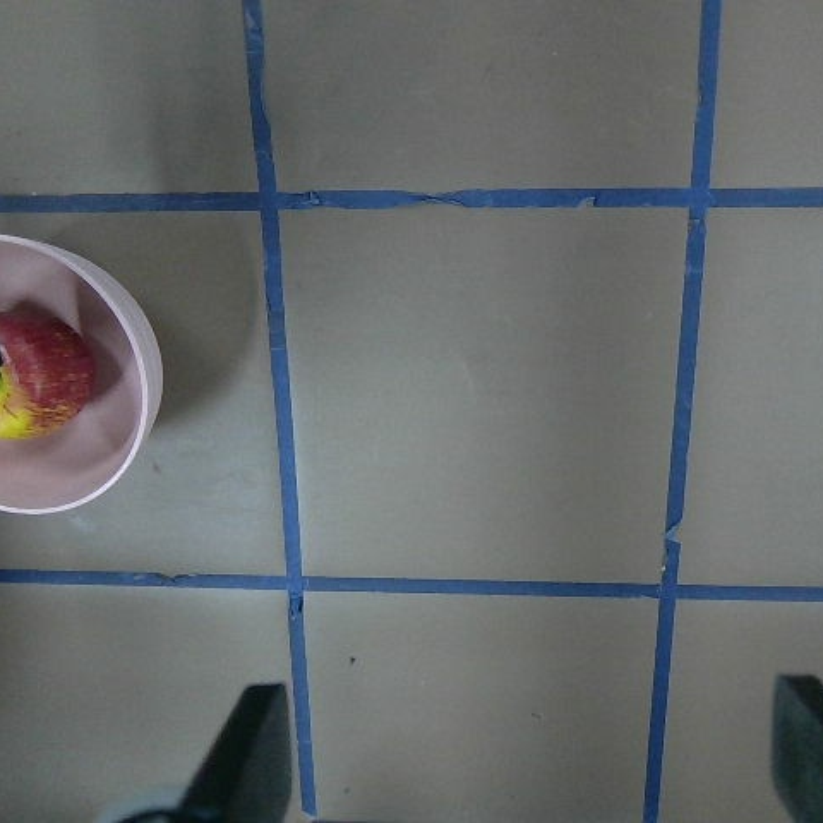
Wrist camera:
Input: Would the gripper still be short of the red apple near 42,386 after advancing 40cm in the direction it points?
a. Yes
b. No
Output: b. No
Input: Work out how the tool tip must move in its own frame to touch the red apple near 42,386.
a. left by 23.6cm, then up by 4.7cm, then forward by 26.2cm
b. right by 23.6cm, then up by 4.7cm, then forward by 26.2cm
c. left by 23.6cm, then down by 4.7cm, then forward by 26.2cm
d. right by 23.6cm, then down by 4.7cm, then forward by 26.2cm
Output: a. left by 23.6cm, then up by 4.7cm, then forward by 26.2cm
